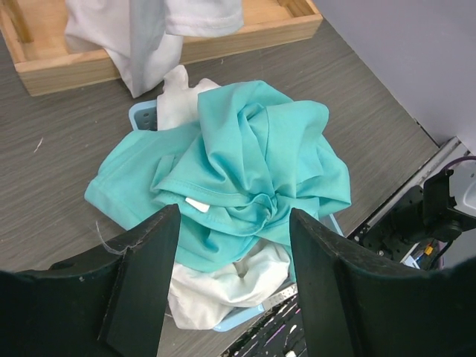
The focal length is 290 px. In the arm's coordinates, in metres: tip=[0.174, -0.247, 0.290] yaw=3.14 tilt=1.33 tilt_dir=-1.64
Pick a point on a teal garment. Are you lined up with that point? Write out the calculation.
Teal garment: at (256, 159)
Where the gripper would land if lowered vertically: (190, 262)
Gap right in the picture ~ 0.051 m
Gap up in the picture ~ 0.094 m
Picture right, in the arm's axes = (cos(yaw), sin(yaw)) = (cos(3.14), sin(3.14)) = (-1.000, 0.002)
Picture up, in the arm's axes = (-sin(yaw), cos(yaw)) = (-0.002, -1.000)
Move = gap right * picture right + gap up * picture up = 0.051 * (-1.000, 0.002) + 0.094 * (-0.002, -1.000) = (-0.051, -0.094) m
Goal = tip + move = (0.174, -0.247) + (-0.051, -0.094) = (0.123, -0.341) m
Length of the move = sqrt((-0.051)**2 + (-0.094)**2) = 0.107 m
Lined up (within 0.02 m)? 0.107 >= 0.02, so no
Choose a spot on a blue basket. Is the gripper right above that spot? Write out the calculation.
Blue basket: at (143, 113)
Where the gripper would land if lowered vertically: (190, 262)
Gap right in the picture ~ -0.072 m
Gap up in the picture ~ 0.193 m
Picture right, in the arm's axes = (cos(yaw), sin(yaw)) = (cos(3.14), sin(3.14)) = (-1.000, 0.002)
Picture up, in the arm's axes = (-sin(yaw), cos(yaw)) = (-0.002, -1.000)
Move = gap right * picture right + gap up * picture up = -0.072 * (-1.000, 0.002) + 0.193 * (-0.002, -1.000) = (0.072, -0.193) m
Goal = tip + move = (0.174, -0.247) + (0.072, -0.193) = (0.246, -0.440) m
Length of the move = sqrt(0.072**2 + (-0.193)**2) = 0.206 m
Lined up (within 0.02 m)? 0.206 >= 0.02, so no
